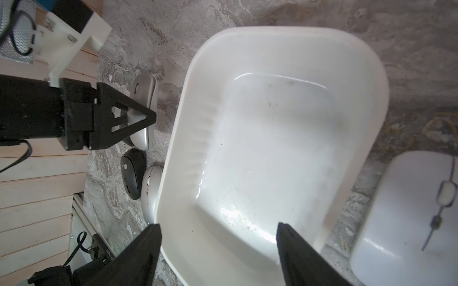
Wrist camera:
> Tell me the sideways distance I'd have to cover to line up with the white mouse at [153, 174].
left 11.9 centimeters
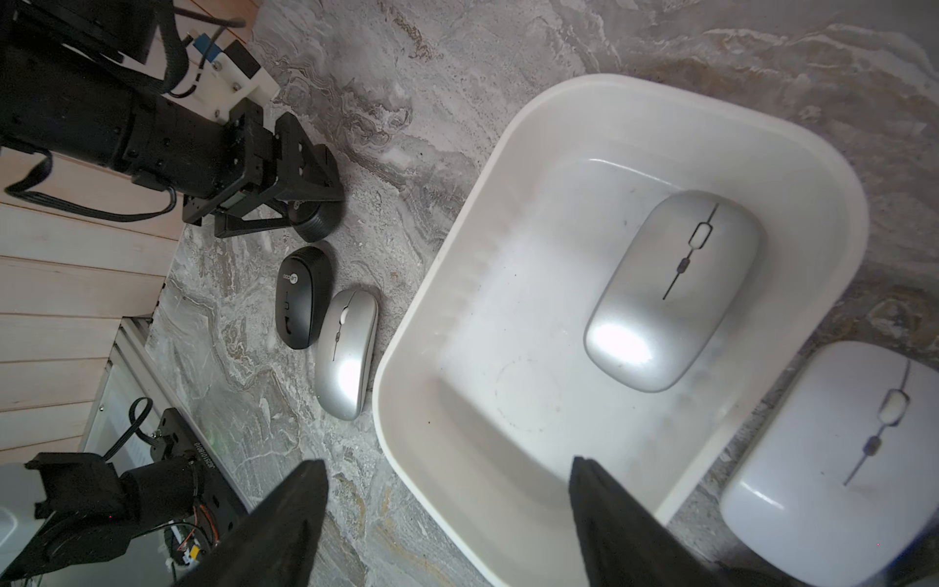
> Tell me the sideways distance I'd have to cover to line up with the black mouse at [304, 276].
left 14.1 centimeters
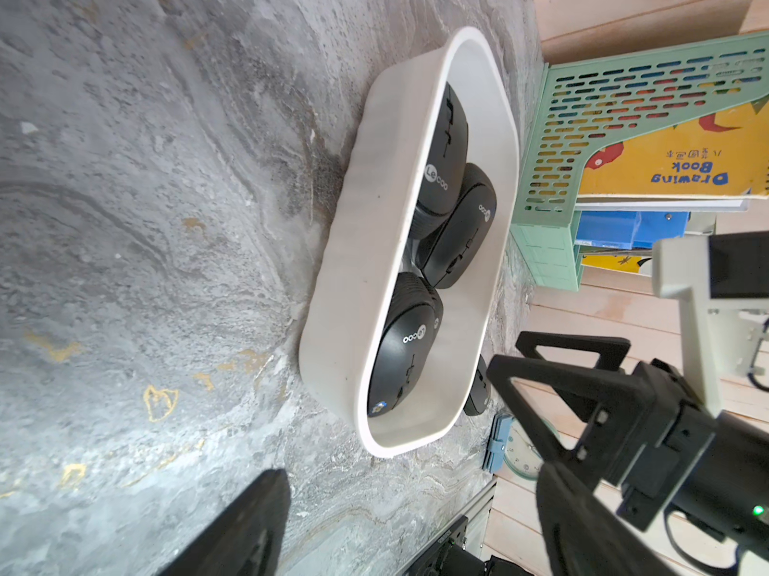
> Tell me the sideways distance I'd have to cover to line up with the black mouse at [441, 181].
right 1.7 centimeters
